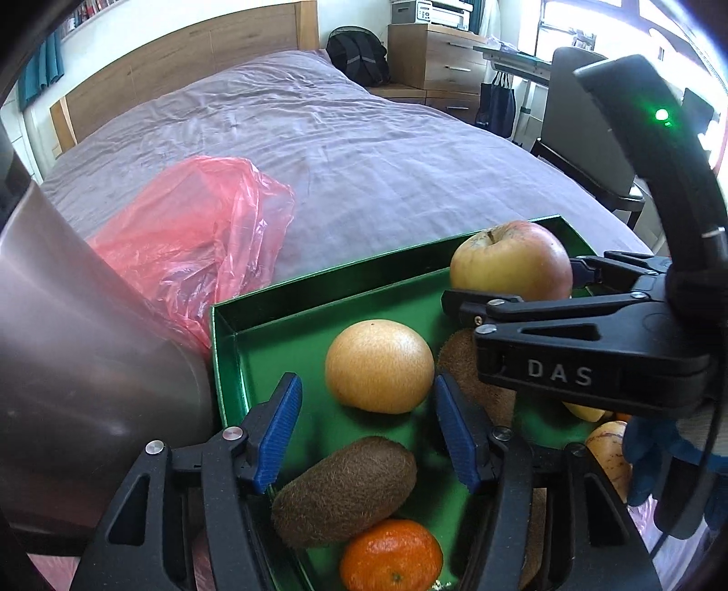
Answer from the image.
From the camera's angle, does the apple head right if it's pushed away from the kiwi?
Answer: Yes.
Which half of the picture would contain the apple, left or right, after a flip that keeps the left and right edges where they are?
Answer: Right.
